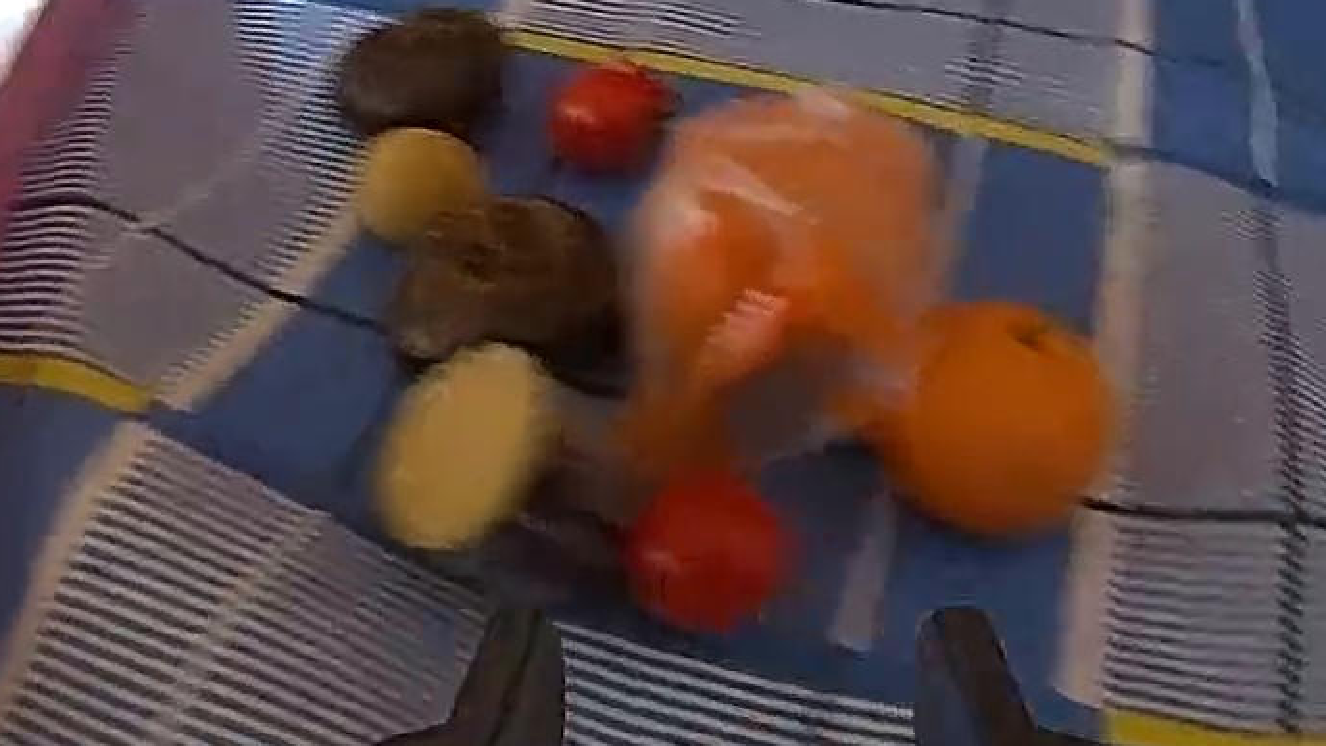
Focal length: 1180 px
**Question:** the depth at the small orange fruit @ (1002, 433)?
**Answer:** 19.1 centimetres

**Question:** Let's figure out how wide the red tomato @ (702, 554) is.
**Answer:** 2.6 centimetres

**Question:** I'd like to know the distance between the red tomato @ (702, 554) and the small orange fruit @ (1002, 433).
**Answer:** 5.3 centimetres

